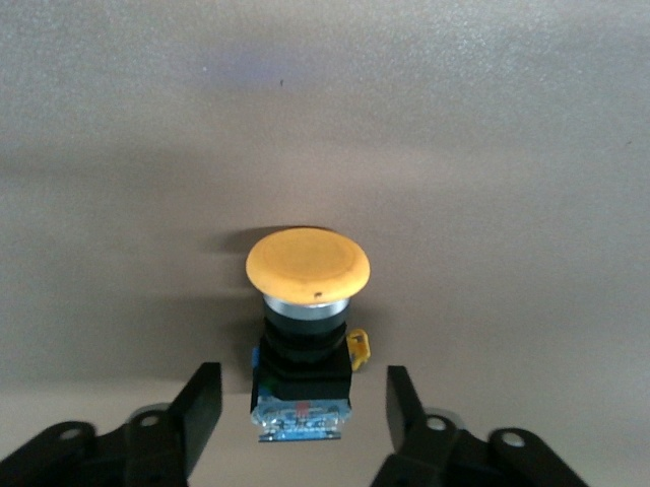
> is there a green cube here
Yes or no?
no
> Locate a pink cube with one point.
not visible
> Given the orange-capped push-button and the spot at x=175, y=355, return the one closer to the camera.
orange-capped push-button
